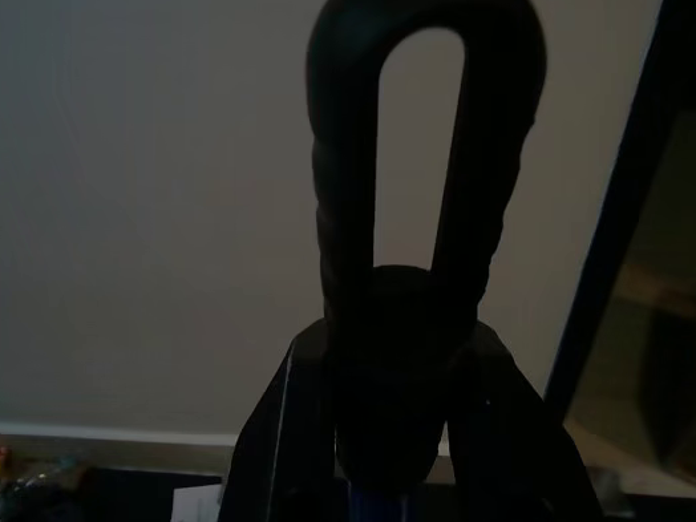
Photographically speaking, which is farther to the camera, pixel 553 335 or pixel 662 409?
pixel 662 409

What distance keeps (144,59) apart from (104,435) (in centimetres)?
64.9

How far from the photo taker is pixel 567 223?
51.4 cm

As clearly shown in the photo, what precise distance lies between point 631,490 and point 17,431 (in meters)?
0.97

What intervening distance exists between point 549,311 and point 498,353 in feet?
1.80

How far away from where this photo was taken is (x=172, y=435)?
839mm

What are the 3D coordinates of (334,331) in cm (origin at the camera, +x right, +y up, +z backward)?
(-0.2, -1.1, -8.3)

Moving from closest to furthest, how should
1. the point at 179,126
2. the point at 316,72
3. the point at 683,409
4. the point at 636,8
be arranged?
the point at 316,72 < the point at 636,8 < the point at 179,126 < the point at 683,409

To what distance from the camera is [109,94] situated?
45.2cm

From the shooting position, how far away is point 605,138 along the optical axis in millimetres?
447

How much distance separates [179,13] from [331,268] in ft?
1.30

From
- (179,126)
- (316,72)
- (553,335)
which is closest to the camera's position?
(316,72)

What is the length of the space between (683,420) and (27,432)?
40.46 inches

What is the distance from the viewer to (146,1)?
39.4 cm

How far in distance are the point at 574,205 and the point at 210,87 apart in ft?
1.12

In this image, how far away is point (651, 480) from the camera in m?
0.86

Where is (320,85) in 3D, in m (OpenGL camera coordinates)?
(-0.003, 0.020, -0.060)

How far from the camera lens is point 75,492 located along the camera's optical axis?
0.88 m

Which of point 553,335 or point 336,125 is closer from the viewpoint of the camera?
point 336,125

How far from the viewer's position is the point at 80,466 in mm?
896

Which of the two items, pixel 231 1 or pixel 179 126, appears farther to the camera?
pixel 179 126

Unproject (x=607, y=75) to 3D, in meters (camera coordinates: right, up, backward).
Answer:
(0.199, 0.143, -0.408)

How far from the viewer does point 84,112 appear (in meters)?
0.47
